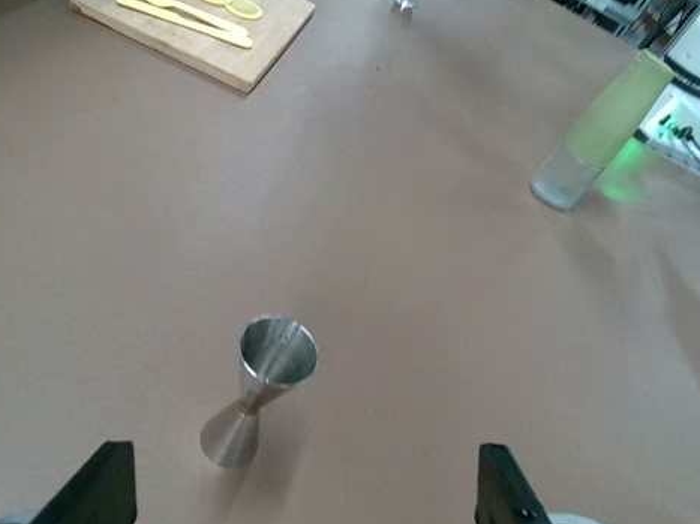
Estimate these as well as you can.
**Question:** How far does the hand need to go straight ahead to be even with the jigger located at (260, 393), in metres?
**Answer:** about 0.162 metres

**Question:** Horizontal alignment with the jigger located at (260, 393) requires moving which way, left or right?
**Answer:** left

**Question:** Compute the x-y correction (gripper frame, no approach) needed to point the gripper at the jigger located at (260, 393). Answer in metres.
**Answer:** 0.039 metres to the left / 0.042 metres down

